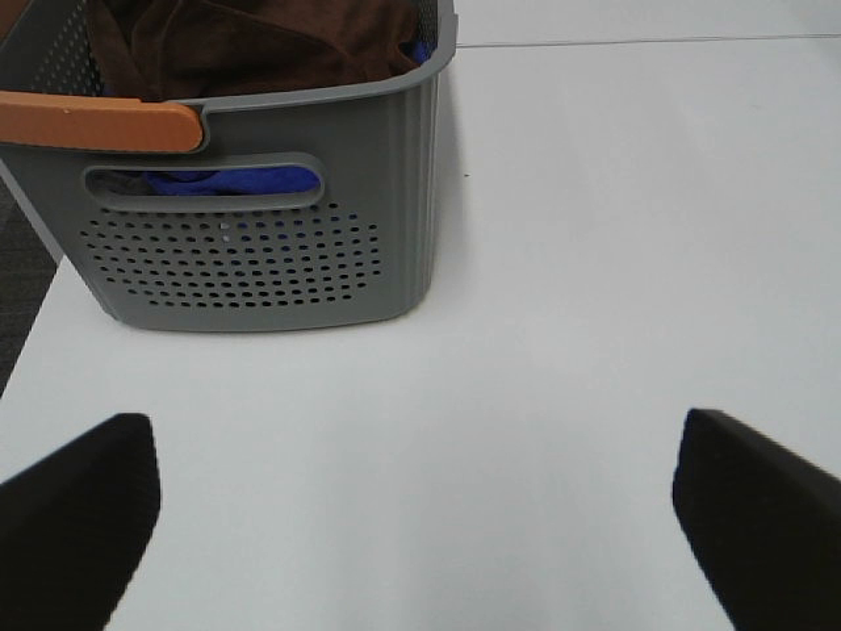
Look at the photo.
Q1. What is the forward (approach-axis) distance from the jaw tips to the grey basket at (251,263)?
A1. about 267 mm

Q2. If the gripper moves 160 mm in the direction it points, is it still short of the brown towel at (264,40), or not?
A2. yes

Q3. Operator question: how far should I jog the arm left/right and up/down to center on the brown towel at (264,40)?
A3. left by 102 mm, up by 72 mm

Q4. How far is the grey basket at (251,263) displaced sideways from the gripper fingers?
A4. left by 95 mm

